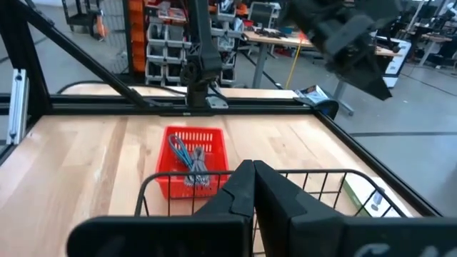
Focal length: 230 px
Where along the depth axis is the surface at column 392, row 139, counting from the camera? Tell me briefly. Around 8.3 ft.
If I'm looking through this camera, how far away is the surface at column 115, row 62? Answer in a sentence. That's 9.2 ft.
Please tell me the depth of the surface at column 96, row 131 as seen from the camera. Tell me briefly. Approximately 1.6 ft.
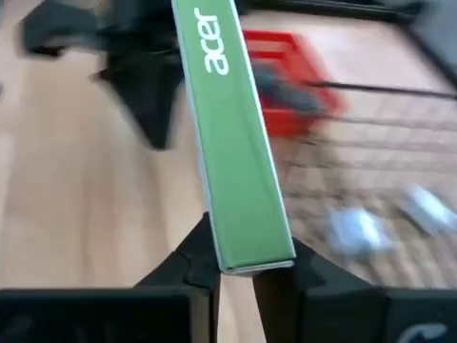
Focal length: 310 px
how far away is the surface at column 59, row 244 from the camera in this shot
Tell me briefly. Maybe 0.8 ft.
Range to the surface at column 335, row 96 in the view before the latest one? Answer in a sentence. That's 10.1 ft.
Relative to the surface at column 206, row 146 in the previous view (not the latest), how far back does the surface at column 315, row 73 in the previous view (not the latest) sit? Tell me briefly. by 11.6 ft
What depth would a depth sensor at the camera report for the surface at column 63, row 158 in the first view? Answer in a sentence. The surface at column 63, row 158 in the first view sits about 1.4 ft away.
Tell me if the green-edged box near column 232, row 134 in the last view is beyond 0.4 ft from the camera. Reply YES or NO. NO
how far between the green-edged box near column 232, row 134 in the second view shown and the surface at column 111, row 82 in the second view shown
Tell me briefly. Looks like 0.6 ft.
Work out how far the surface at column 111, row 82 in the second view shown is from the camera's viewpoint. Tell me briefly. Somewhere near 0.8 ft.
